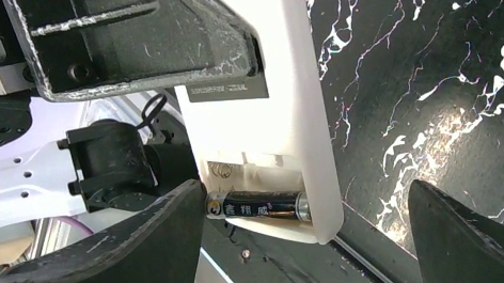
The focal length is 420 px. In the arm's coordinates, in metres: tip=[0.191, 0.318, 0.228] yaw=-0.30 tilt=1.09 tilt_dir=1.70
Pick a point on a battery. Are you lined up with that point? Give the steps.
Battery: at (236, 203)
Going straight down, the gripper lands at: (310, 192)
Offset right in the image ≈ -0.014 m
Offset up in the image ≈ -0.002 m
Image right, in the arm's axes = (cos(yaw), sin(yaw)) = (cos(-0.30), sin(-0.30)) = (0.955, -0.296)
Image up, in the arm's axes = (-sin(yaw), cos(yaw)) = (0.296, 0.955)
Move = offset right × image right + offset up × image up = -0.014 × (0.955, -0.296) + (-0.002) × (0.296, 0.955) = (-0.014, 0.002) m
Goal = tip + move = (0.191, 0.318) + (-0.014, 0.002) = (0.177, 0.320) m
Distance to move = √((-0.014)² + 0.002²) = 0.014 m
Lined up (within 0.02 m)? 0.014 < 0.02, so yes
